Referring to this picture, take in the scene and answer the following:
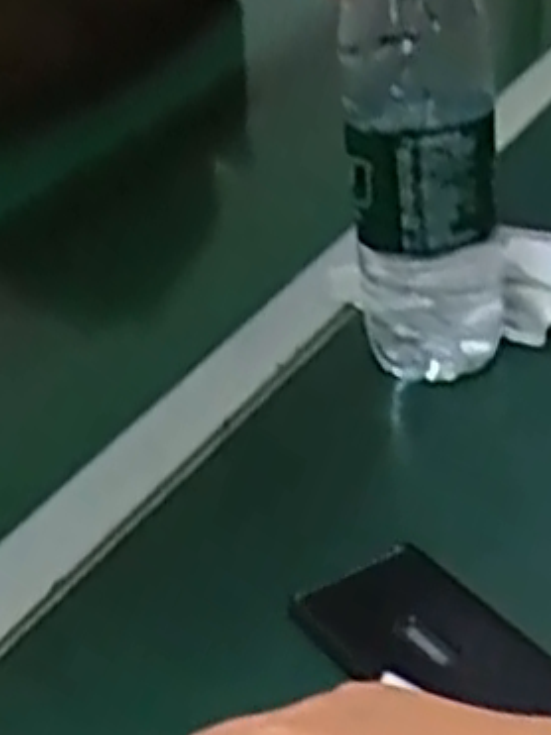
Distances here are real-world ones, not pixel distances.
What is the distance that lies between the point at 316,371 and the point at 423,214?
8.8 centimetres

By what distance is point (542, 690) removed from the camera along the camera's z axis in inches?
16.29

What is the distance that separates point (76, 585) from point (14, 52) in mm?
811

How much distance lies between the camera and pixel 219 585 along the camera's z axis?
0.52 m

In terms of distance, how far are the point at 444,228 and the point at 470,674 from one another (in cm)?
21.9

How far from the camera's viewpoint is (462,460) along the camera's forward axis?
24.05 inches

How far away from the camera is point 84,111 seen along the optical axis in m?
1.29

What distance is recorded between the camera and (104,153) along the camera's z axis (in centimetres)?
131.6

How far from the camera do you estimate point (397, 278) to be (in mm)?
593

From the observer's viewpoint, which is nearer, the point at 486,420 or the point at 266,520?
the point at 266,520

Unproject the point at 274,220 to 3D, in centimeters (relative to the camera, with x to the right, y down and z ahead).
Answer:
(0.1, -15.5, 143.7)

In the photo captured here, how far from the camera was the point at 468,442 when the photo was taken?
61.1 centimetres

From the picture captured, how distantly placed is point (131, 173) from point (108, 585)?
86.5cm

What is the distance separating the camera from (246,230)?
1425mm

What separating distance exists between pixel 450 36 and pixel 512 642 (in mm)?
281

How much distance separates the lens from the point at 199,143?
4.506 ft

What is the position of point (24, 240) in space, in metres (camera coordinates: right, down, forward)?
(-0.233, -0.116, 1.275)

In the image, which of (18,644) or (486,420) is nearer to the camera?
(18,644)

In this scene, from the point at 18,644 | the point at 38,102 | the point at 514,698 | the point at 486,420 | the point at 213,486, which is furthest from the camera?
the point at 38,102

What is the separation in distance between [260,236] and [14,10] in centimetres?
34.8

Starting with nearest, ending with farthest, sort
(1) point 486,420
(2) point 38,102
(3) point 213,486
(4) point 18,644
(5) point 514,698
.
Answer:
(5) point 514,698 < (4) point 18,644 < (3) point 213,486 < (1) point 486,420 < (2) point 38,102

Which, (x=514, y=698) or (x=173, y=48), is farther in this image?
(x=173, y=48)

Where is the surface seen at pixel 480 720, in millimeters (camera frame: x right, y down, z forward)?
(52, 89, 319)
